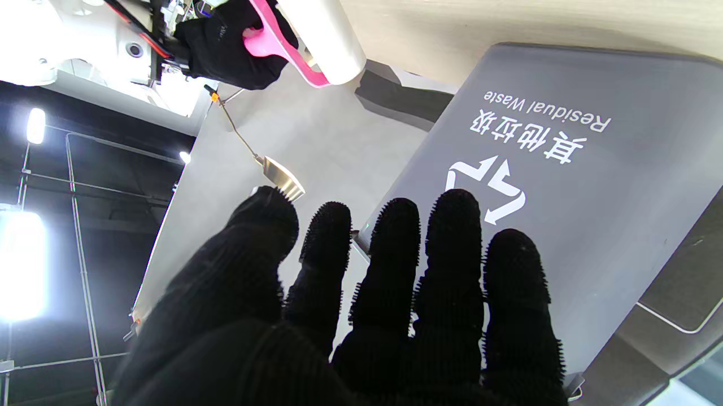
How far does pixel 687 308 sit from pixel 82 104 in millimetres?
6727

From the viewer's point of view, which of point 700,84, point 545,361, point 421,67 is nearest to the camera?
point 545,361

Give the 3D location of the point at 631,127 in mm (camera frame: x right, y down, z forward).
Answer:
(176, -53, 192)

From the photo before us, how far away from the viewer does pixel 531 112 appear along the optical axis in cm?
24.2

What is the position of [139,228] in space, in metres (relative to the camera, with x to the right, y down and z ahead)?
(-2.743, 0.220, 3.934)

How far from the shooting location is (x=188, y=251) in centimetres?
107.2

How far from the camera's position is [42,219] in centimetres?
322.7

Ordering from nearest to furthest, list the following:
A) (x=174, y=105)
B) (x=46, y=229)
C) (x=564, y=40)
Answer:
(x=564, y=40) → (x=46, y=229) → (x=174, y=105)

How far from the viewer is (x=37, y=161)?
3.70 metres

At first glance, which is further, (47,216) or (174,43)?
(47,216)

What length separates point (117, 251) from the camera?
3482 millimetres

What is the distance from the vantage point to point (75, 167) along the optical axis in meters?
3.98

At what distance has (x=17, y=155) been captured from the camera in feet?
11.77

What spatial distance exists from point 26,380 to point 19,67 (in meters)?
2.94

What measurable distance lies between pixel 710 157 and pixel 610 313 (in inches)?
4.91

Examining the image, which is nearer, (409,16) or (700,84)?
(700,84)

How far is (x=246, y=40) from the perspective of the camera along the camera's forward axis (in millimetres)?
291

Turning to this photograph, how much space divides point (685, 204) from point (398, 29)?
1.118 feet

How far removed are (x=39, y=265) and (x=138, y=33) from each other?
3.61m

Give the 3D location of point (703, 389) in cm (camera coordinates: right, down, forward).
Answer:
(36.5, 18.6, 31.1)

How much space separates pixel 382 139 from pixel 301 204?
0.937 ft

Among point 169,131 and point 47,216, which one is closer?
point 47,216

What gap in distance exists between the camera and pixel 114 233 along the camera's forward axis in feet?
11.97
